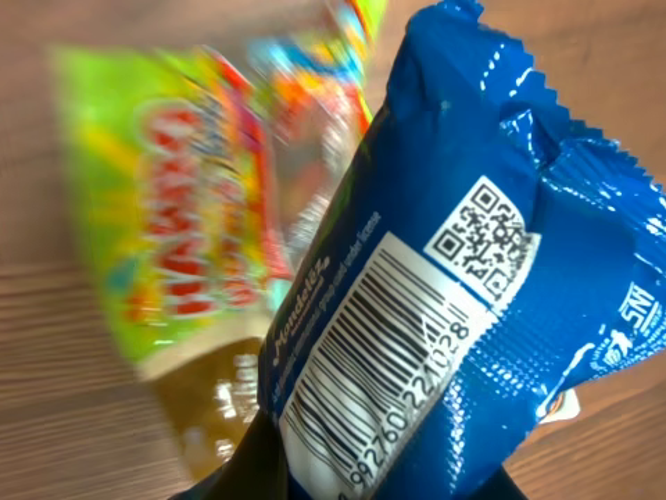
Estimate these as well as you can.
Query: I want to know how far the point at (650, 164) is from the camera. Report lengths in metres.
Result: The camera is 0.299 metres from the point at (650, 164).
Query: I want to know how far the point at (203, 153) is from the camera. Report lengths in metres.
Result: The camera is 0.232 metres from the point at (203, 153).
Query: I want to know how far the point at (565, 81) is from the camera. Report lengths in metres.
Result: The camera is 0.273 metres from the point at (565, 81).
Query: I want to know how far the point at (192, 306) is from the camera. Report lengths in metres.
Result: The camera is 0.234 metres from the point at (192, 306).
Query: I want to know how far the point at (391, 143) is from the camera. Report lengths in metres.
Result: The camera is 0.062 metres from the point at (391, 143).
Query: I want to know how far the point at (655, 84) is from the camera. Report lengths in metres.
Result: The camera is 0.287 metres from the point at (655, 84).
